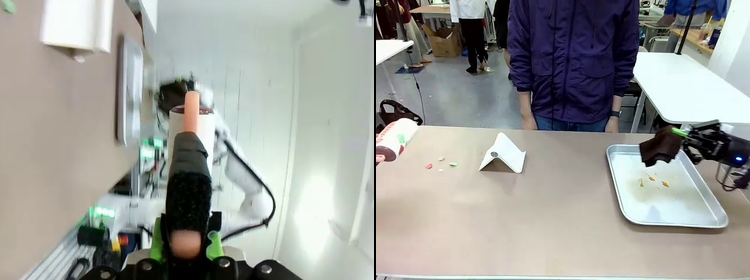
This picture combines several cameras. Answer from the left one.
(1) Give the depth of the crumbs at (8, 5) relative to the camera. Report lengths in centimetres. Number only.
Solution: 26.4
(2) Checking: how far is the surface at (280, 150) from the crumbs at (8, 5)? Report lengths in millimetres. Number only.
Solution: 3891
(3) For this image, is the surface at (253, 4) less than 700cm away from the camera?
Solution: Yes
